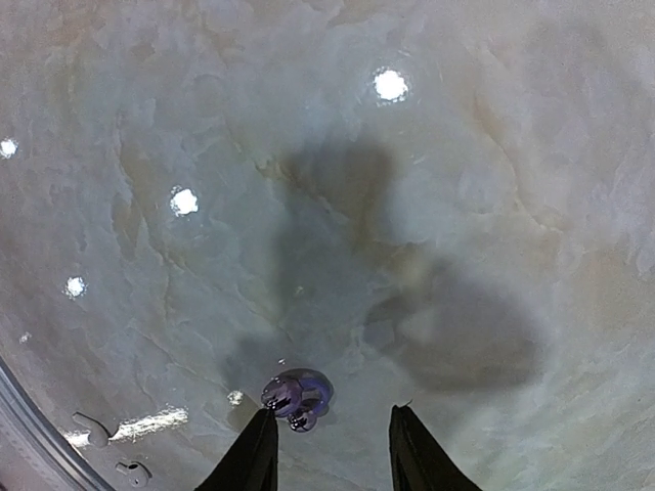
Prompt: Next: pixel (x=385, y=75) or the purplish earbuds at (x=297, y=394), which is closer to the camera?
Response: Pixel (x=385, y=75).

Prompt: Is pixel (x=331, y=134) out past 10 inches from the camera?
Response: No.

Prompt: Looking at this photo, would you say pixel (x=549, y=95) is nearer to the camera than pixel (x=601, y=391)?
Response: Yes.

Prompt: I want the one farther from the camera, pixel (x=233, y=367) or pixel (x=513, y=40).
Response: Pixel (x=233, y=367).

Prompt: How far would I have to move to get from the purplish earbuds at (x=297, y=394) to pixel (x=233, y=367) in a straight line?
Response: Roughly 1.2 inches.

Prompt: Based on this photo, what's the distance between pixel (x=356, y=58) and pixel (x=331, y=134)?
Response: Roughly 1.1 inches.

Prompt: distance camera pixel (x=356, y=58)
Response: Roughly 4.1 inches.

